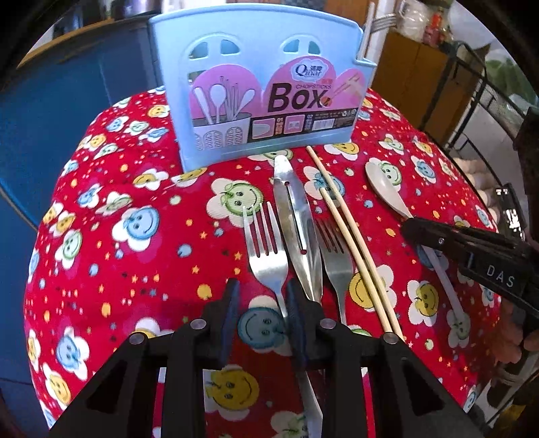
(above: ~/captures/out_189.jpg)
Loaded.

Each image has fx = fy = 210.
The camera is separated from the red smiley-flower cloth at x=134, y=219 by 128 millimeters.
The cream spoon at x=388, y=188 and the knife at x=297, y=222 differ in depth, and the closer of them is the knife.
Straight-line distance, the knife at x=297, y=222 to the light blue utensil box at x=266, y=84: 100 millimeters.
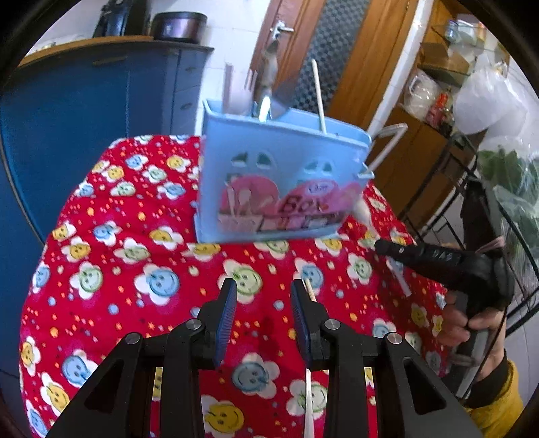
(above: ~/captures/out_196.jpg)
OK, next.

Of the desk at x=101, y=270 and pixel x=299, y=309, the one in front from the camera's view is pixel x=299, y=309.
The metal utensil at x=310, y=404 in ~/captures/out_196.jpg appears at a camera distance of 123 millimeters.
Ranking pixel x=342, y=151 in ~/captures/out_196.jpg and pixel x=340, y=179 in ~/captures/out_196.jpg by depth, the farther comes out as pixel x=340, y=179 in ~/captures/out_196.jpg.
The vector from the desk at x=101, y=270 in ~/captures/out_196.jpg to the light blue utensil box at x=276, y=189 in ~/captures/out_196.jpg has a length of 180 millimeters.
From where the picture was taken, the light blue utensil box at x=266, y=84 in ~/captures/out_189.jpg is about 119 millimeters away.
